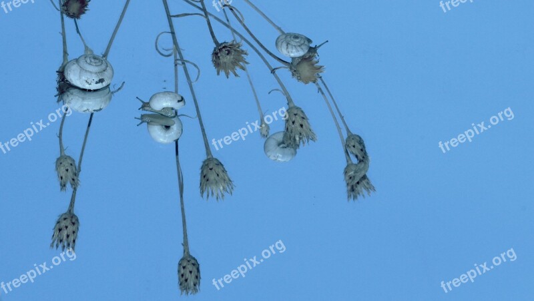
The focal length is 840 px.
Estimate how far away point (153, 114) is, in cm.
26.3
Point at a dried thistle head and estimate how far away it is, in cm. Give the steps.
Position in the image: (215, 179)
Edge pixels: (207, 158), (223, 199)
Size in pixels = √((223 - 207)² + (199 - 158)²) = 44 px
Actual size ≈ 1.3 cm
Distance = focal length × actual size / size in pixels = 840 × 1.3 / 44 = 24.8 cm
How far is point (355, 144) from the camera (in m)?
0.261
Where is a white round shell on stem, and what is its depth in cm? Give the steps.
Position in the image: (89, 72)
Edge pixels: (63, 70), (113, 73)
Size in pixels = √((113 - 63)² + (73 - 70)²) = 50 px
Actual size ≈ 1.5 cm
Distance = focal length × actual size / size in pixels = 840 × 1.5 / 50 = 25.2 cm
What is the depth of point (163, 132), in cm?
26.5
